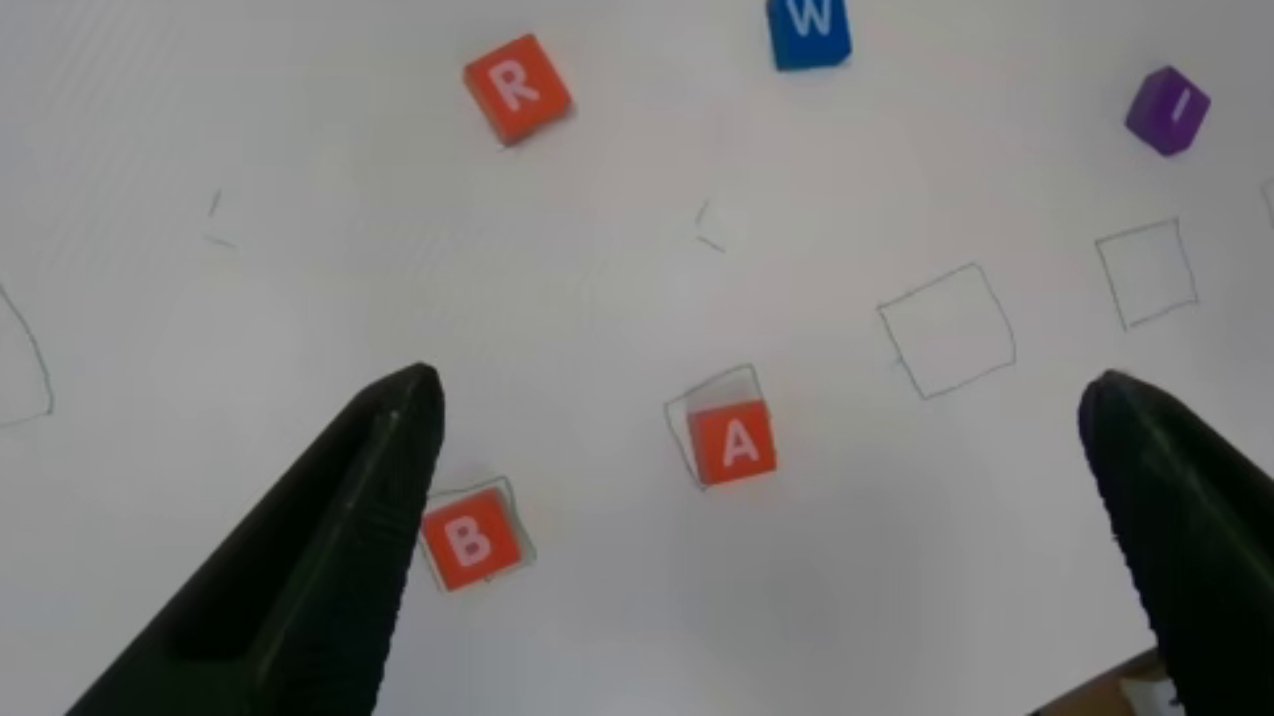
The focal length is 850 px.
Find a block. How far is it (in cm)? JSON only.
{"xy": [514, 85], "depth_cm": 31.8}
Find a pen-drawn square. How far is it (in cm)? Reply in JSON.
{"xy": [948, 322], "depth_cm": 38.8}
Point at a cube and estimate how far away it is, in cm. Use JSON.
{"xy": [1170, 103], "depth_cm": 40.3}
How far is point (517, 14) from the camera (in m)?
0.335
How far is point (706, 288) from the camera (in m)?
0.357
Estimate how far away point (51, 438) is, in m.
0.292
